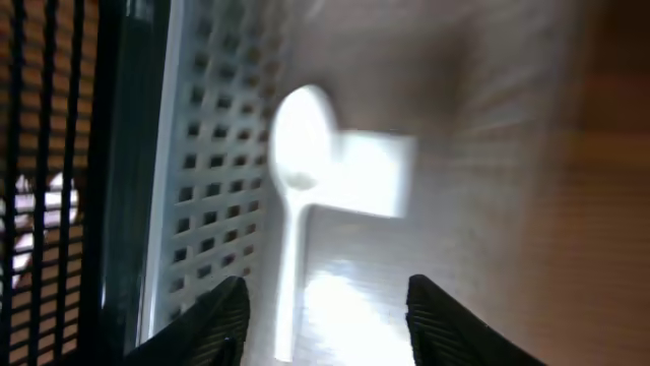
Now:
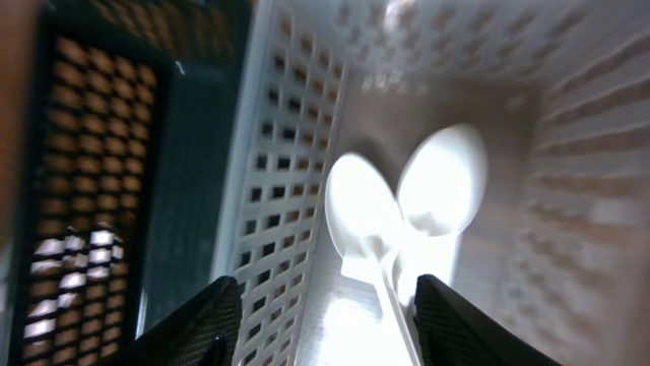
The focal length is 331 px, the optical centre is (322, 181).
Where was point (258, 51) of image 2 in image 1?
out of view
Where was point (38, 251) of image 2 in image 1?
out of view
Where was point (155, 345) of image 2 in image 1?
on the gripper
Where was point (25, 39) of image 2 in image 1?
out of view
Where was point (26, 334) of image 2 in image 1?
out of view
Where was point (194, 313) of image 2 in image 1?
on the gripper
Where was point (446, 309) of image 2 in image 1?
on the gripper
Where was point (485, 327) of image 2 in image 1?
on the gripper
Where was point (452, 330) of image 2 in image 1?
on the gripper
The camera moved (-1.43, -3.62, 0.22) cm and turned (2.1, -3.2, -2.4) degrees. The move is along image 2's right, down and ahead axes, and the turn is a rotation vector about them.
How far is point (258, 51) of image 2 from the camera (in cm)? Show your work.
In image 1: out of view, so can't triangulate
Depth by eye: about 12.1 cm
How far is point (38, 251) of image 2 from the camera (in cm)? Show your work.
In image 1: out of view, so can't triangulate
Depth by eye: about 17.9 cm
